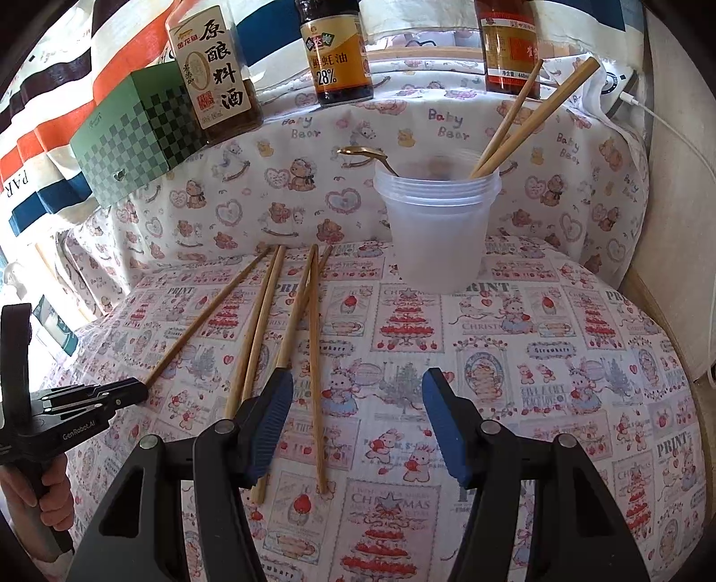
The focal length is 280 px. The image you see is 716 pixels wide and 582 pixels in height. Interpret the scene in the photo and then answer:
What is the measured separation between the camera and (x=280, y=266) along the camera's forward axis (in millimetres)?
294

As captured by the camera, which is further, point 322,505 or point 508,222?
point 508,222

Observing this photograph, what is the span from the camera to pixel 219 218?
0.932 ft

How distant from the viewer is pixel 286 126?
211 millimetres

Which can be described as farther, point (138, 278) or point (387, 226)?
point (138, 278)

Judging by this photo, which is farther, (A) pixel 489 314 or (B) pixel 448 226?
(A) pixel 489 314

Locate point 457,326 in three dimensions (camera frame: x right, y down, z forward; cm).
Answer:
(7.7, 1.9, 20.2)

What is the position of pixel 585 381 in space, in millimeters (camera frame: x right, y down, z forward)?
(165, 58, 143)

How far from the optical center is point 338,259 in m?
0.288

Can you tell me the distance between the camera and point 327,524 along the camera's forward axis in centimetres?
11.8

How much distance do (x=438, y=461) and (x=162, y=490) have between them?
0.140 metres

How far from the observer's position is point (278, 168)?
0.242 meters

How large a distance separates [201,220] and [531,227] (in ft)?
1.270

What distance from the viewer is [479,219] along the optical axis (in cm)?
17.6

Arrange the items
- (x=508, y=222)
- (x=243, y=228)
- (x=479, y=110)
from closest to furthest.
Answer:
1. (x=479, y=110)
2. (x=508, y=222)
3. (x=243, y=228)

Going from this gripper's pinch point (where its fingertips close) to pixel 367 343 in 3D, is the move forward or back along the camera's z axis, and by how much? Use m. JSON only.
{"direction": "forward", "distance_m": 0.077}

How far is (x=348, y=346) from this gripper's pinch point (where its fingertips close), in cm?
7.9

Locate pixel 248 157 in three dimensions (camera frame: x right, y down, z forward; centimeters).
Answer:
(-11.1, -14.6, 23.5)

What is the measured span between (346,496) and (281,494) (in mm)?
41

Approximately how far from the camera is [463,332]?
7.76 inches

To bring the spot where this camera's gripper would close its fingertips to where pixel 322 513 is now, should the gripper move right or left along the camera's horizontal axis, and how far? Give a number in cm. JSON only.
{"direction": "left", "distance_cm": 2.2}

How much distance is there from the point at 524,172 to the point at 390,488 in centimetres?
28.8

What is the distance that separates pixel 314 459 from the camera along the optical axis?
149 millimetres

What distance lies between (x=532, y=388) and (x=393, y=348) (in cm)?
10.7

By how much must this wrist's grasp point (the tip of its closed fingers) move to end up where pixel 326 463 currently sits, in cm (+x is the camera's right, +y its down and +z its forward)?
(-2.1, 6.2, 1.7)

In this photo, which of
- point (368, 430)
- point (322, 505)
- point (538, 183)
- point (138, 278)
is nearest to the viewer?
point (322, 505)

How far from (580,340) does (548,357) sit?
0.040 meters
